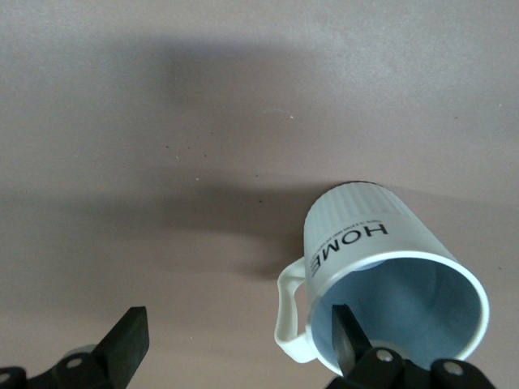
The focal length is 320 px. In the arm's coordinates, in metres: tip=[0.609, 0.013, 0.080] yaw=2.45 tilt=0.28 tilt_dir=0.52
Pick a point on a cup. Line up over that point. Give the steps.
Cup: pixel (374, 259)
Going straight down, the gripper lands at: (256, 234)
Offset right in the image ≈ 0.061 m
Offset up in the image ≈ 0.040 m, after correcting for the viewing angle (in raw pixels, the point is below the landing spot)
Image right, in the arm's axes = (cos(yaw), sin(yaw)) = (cos(2.45), sin(2.45)) = (-0.770, 0.638)
Image up, in the arm's axes = (-sin(yaw), cos(yaw)) = (-0.638, -0.770)
Move = offset right · image right + offset up · image up = 0.061 · (-0.770, 0.638) + 0.040 · (-0.638, -0.770) = (-0.072, 0.008) m
Goal = tip + move = (0.609, 0.013) + (-0.072, 0.008) = (0.537, 0.021) m
Distance to move = √((-0.072)² + 0.008²) = 0.072 m
Lined up before moving (within 0.02 m)? 0.072 ≥ 0.02, so no
